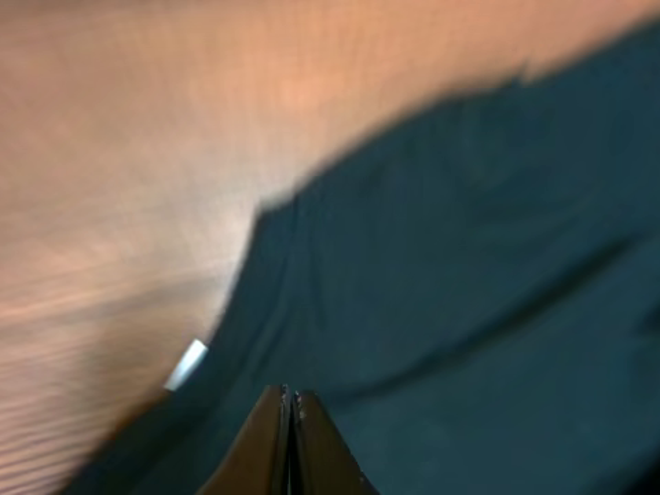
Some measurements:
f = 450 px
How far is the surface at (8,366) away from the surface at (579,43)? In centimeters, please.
approx. 37.6 cm
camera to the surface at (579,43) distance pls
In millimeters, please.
approx. 302 mm
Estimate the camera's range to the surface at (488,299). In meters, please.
approx. 0.253 m
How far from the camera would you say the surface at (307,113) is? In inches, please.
approx. 9.7 in
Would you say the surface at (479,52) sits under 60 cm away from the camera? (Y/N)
Y
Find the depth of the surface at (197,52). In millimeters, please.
approx. 236 mm
